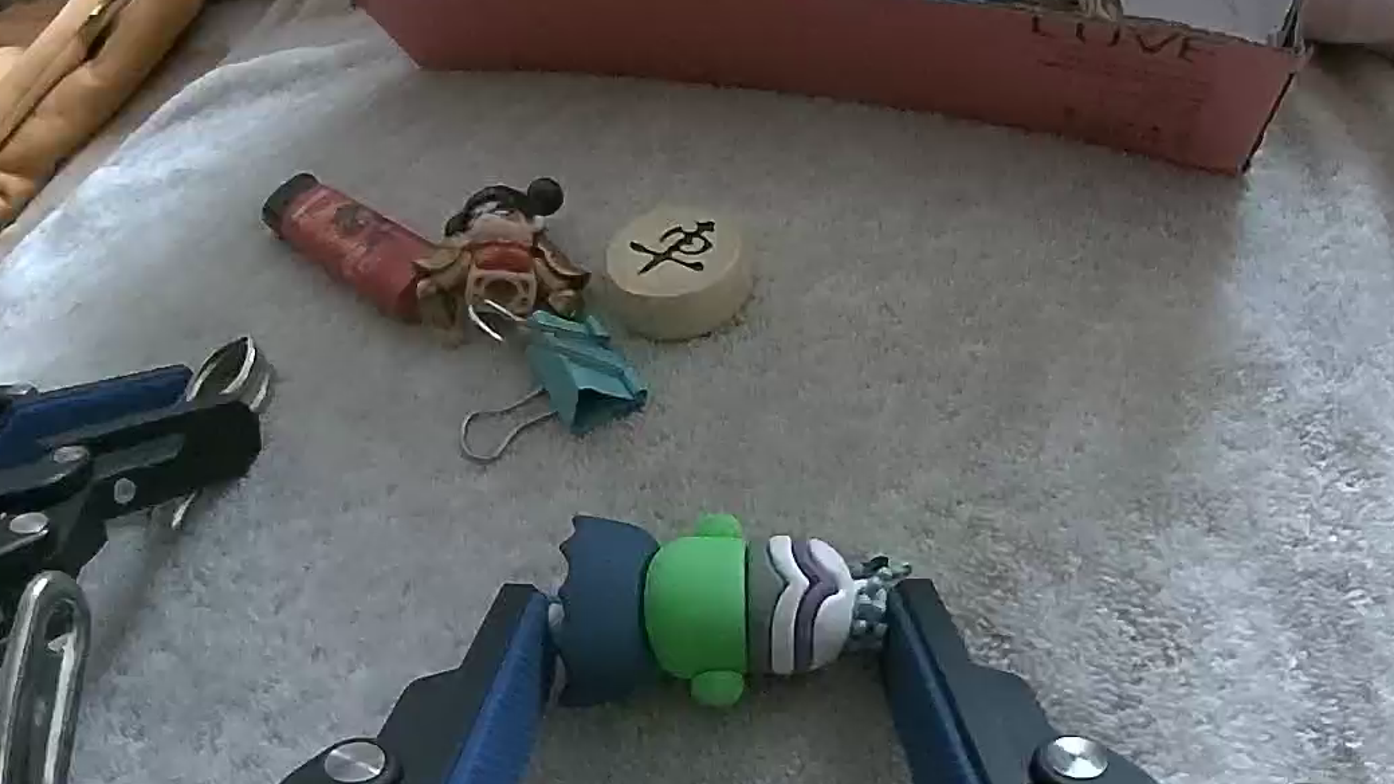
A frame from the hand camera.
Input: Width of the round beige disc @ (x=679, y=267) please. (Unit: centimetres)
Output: Around 2.8 centimetres across.
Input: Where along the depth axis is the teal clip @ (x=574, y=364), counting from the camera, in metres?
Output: About 0.156 metres from the camera.
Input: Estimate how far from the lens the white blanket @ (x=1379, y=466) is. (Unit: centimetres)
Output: Somewhere near 12.6 centimetres.
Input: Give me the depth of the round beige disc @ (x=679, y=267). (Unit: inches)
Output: The depth is 6.5 inches.
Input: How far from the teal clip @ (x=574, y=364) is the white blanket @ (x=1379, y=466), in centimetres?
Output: They're about 16.4 centimetres apart.
